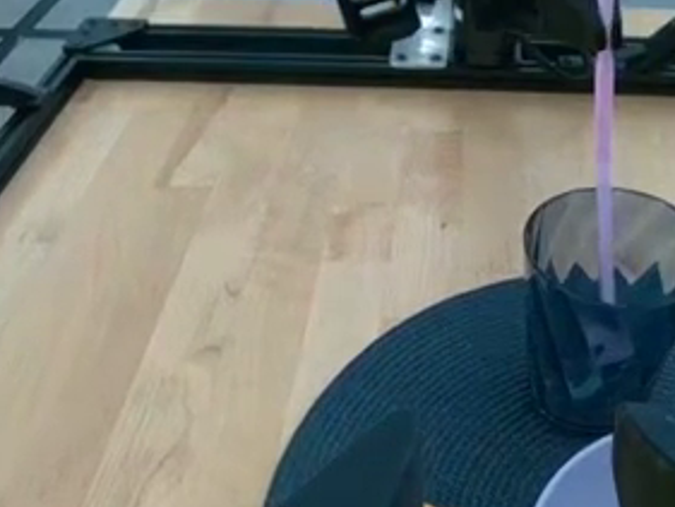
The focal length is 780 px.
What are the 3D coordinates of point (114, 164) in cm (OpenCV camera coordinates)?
(-17.1, -6.8, 64.0)

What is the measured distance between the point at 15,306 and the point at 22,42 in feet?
8.098

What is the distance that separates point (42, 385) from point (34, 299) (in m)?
0.077

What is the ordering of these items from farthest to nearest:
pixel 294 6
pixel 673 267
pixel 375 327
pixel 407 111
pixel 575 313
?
1. pixel 294 6
2. pixel 407 111
3. pixel 375 327
4. pixel 673 267
5. pixel 575 313

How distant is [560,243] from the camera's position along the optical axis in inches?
15.43

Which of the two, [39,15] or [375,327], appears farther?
[39,15]

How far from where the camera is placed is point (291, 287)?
0.519 metres

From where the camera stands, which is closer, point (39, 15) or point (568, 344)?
point (568, 344)

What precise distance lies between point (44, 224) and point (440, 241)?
0.929 ft

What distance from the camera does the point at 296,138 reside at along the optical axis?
2.135ft

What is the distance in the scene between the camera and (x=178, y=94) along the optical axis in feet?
2.345

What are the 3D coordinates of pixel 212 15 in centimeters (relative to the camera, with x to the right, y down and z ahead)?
(-12.0, -23.6, 81.2)

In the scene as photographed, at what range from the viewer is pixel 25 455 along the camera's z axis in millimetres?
437

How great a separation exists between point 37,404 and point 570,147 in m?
0.425

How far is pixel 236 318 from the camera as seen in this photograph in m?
0.502

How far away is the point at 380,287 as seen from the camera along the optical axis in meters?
0.512

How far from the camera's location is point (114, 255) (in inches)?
21.91

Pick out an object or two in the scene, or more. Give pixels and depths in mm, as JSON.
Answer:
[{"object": "table", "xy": [270, 195], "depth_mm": 594}]
